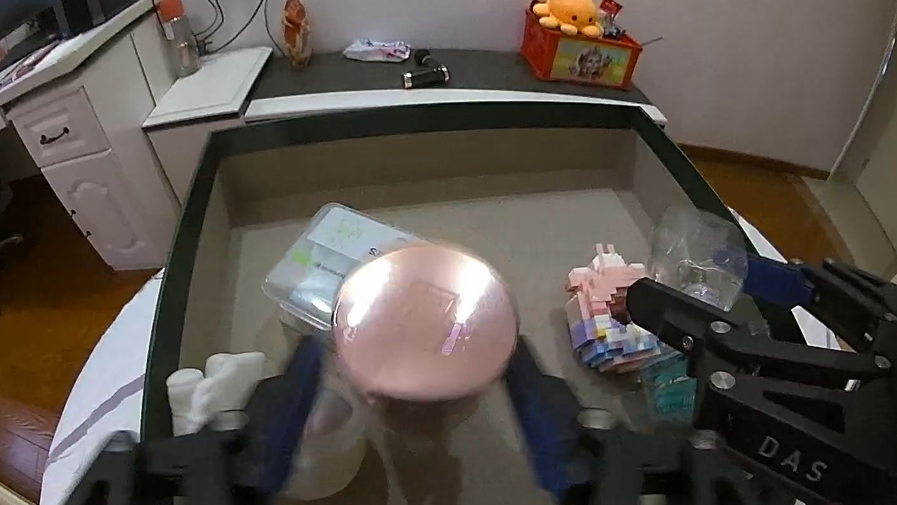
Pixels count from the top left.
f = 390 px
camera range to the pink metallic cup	3.7 inches
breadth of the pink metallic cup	1.9 inches
